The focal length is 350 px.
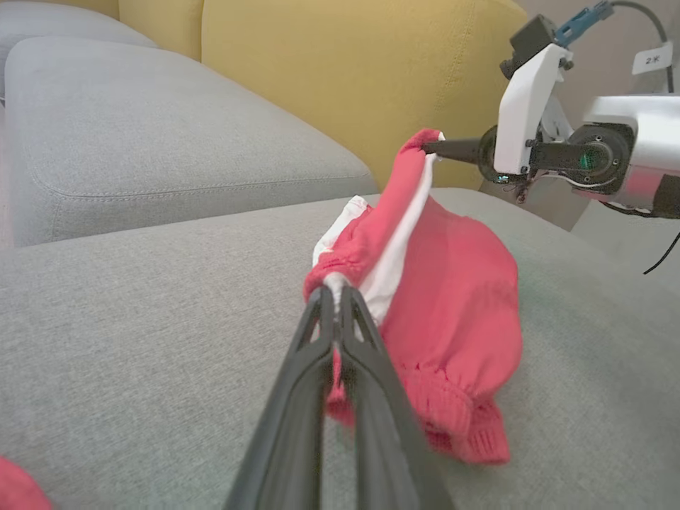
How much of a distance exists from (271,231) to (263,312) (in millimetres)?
113

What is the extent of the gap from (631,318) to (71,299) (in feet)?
1.597

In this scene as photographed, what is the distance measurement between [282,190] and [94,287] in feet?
1.161

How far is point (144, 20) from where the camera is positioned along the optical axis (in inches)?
64.41

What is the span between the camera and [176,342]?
191 millimetres

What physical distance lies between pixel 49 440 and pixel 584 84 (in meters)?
0.961

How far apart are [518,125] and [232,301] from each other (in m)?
0.236

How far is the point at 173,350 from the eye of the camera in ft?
0.608

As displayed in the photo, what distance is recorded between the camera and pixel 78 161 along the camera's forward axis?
1.377ft

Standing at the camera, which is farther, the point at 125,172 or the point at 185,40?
the point at 185,40

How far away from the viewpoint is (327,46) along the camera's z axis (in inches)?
31.70

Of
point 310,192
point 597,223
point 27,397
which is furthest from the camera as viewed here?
point 597,223

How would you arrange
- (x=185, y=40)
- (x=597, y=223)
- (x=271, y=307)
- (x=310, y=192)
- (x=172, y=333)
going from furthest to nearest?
(x=185, y=40) > (x=597, y=223) > (x=310, y=192) > (x=271, y=307) > (x=172, y=333)

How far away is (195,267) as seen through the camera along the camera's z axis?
25.3cm

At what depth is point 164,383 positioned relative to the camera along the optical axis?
0.167 meters

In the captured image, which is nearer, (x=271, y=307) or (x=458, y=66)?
(x=271, y=307)

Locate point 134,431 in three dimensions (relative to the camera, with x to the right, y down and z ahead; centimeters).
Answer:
(-9.1, 7.8, 14.6)

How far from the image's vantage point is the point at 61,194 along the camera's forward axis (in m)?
0.388

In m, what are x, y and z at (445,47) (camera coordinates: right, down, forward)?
(0.184, -0.360, 0.613)

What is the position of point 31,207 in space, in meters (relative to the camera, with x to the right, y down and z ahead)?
(-0.362, -0.057, 0.393)

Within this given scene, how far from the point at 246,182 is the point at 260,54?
70.1cm

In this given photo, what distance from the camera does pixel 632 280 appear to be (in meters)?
0.446

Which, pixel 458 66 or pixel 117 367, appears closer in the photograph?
pixel 117 367
